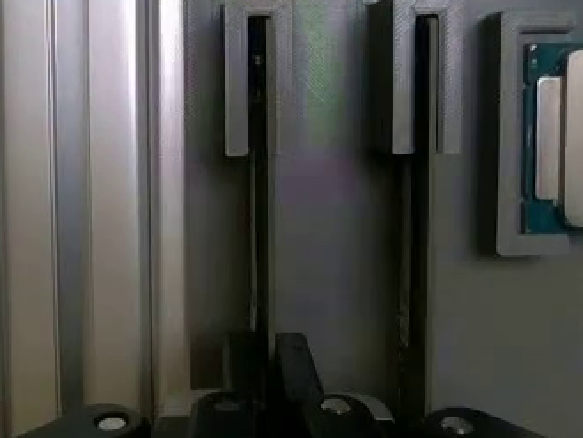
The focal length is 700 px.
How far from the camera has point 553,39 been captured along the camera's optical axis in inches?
6.63

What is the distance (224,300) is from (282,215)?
0.027 m

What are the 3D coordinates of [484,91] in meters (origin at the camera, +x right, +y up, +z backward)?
(0.047, 0.031, -0.175)

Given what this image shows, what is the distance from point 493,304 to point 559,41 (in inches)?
2.61

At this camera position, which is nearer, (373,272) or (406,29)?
(406,29)

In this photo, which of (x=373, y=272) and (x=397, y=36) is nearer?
(x=397, y=36)

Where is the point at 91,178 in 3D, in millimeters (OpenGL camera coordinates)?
(-51, 10, -175)

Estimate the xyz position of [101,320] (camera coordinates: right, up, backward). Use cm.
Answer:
(-5.0, -2.6, -18.1)

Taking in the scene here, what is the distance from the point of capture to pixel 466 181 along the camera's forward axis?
179mm

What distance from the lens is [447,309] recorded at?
0.605 feet

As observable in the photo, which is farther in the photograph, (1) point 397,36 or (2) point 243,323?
(2) point 243,323

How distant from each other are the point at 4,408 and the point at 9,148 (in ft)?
0.228

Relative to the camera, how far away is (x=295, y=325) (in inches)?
7.10

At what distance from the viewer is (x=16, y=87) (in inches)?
6.67

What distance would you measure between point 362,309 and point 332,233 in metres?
0.021

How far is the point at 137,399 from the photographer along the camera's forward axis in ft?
0.606

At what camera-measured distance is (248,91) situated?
0.524 feet

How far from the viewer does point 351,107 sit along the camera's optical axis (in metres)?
0.173

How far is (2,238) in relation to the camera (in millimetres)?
175

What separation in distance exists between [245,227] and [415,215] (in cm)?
4.2

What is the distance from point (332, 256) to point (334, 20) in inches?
2.30
